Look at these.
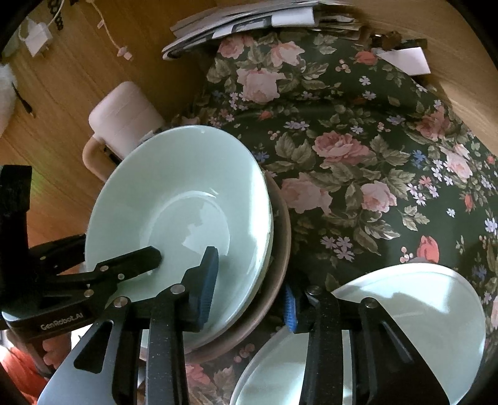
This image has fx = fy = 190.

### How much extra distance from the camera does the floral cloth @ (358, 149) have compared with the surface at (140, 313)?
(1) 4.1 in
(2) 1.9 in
1

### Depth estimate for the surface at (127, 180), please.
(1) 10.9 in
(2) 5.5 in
2

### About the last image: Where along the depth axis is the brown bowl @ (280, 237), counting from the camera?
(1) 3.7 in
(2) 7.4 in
1

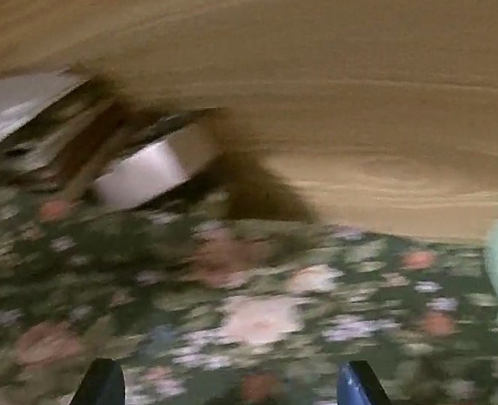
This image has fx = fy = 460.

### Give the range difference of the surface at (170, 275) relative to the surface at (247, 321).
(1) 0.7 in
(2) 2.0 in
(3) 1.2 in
2

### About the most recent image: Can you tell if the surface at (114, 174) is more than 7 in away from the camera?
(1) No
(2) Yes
2

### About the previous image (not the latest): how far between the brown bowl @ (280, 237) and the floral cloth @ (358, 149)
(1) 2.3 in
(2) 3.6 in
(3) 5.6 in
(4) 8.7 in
3

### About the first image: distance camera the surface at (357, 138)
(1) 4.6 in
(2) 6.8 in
2

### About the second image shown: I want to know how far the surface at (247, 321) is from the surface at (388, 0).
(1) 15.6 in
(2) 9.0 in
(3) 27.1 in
2

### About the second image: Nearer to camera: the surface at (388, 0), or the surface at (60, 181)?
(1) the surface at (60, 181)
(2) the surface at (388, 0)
2

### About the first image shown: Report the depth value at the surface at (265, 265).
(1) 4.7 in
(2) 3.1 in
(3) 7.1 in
2

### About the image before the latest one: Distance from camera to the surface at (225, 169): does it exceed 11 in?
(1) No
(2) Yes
1

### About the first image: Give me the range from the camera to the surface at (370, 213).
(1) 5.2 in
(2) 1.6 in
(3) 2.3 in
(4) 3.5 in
1

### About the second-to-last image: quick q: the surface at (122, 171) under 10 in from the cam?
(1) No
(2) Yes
2

